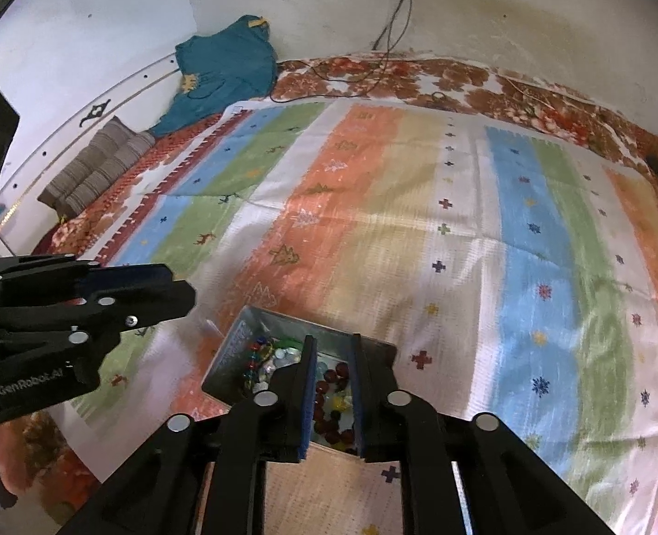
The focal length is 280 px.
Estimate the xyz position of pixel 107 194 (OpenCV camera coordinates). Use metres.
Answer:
(-0.590, -0.199, 0.568)

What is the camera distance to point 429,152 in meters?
0.462

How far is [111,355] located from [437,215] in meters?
0.487

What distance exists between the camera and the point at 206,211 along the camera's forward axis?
43.9 centimetres

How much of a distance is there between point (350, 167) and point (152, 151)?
24.93 inches

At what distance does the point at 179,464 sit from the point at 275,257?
320 millimetres

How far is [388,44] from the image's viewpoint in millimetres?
730

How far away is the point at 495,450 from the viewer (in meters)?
0.051

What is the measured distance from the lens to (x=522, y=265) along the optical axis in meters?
0.292

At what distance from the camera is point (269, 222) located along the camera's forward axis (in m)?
0.401

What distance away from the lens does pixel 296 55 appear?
87.7cm

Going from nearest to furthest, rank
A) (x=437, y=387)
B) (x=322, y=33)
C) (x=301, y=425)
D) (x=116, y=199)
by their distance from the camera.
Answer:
(x=301, y=425)
(x=437, y=387)
(x=116, y=199)
(x=322, y=33)

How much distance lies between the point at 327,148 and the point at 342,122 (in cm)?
11.7

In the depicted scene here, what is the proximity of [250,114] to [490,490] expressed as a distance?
0.853 metres

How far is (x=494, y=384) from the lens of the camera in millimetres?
223

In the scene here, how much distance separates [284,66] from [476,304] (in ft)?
3.343

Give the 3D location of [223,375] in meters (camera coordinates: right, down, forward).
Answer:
(-0.093, 0.093, 0.222)

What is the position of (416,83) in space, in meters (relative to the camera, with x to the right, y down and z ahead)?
(0.247, -0.531, 0.665)

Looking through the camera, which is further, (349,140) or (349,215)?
(349,140)

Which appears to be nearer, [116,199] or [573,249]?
[573,249]

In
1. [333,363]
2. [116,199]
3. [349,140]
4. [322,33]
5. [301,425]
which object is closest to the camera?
[301,425]

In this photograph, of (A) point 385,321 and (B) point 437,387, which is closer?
(B) point 437,387

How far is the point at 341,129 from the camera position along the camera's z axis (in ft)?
1.775
